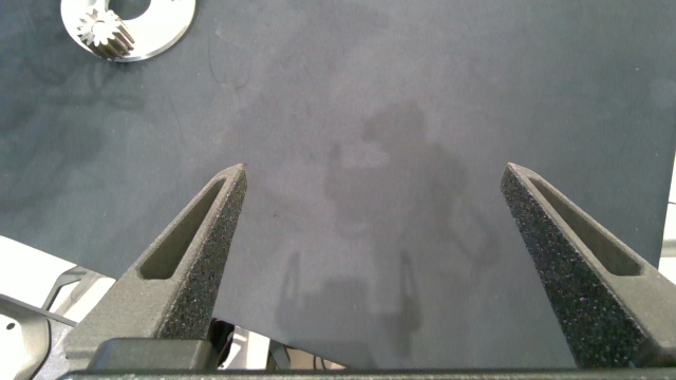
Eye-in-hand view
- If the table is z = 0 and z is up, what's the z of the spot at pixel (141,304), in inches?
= 10.0
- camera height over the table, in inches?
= 12.9
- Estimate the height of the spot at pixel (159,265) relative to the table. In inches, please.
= 9.5
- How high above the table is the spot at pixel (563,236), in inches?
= 9.4
